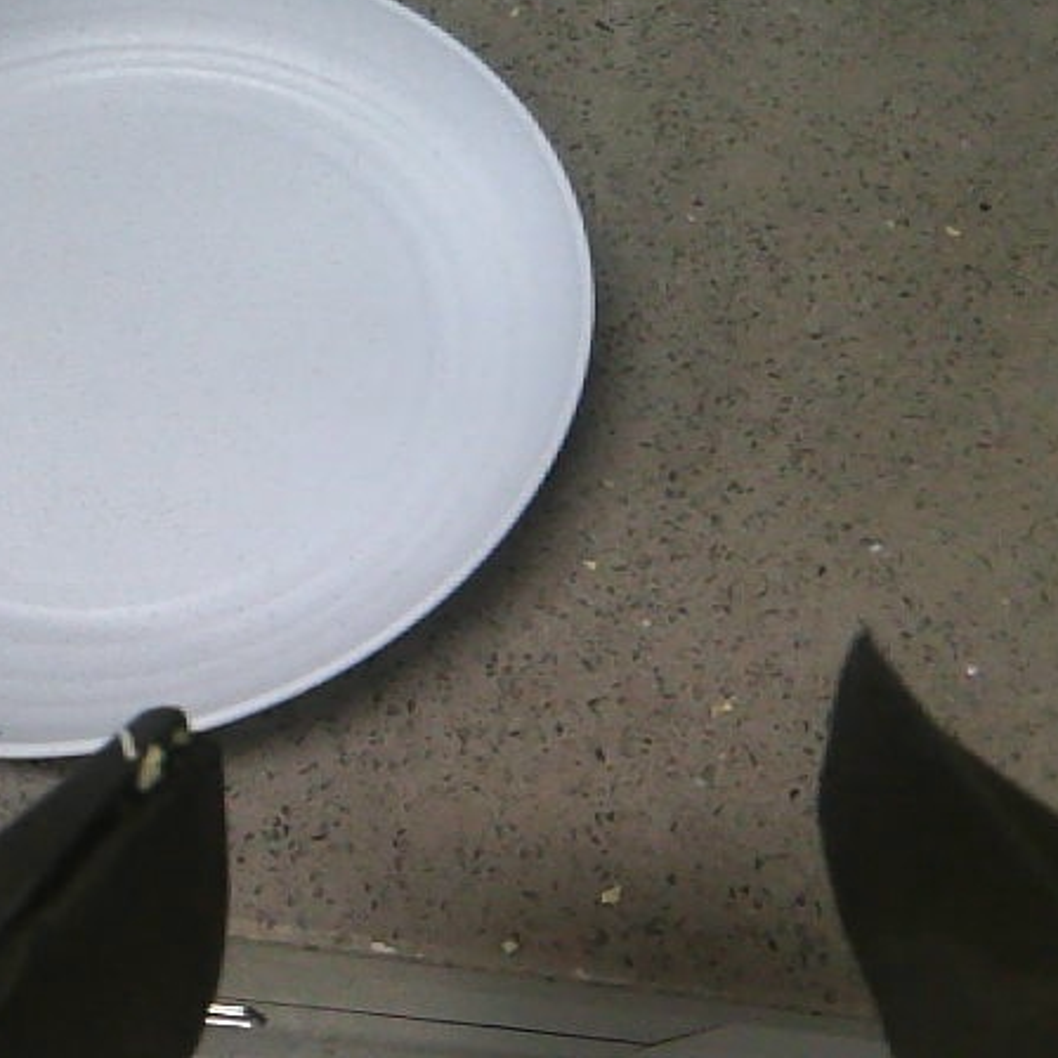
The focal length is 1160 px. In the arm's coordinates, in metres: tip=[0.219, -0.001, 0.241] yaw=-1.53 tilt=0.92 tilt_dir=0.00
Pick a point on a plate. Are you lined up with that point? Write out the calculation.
Plate: pixel (166, 268)
Where the gripper would land if it went straight down: (490, 984)
Offset right in the picture ≈ -0.083 m
Offset up in the picture ≈ 0.171 m
Picture right, in the arm's axes = (cos(yaw), sin(yaw)) = (cos(-1.53), sin(-1.53)) = (0.041, -0.999)
Picture up, in the arm's axes = (-sin(yaw), cos(yaw)) = (0.999, 0.041)
Move = offset right · picture right + offset up · picture up = -0.083 · (0.041, -0.999) + 0.171 · (0.999, 0.041) = (0.167, 0.090) m
Goal = tip + move = (0.219, -0.001) + (0.167, 0.090) = (0.386, 0.089) m
Distance to move = √(0.167² + 0.090²) = 0.190 m
Lined up (within 0.02 m)? 0.190 ≥ 0.02, so no
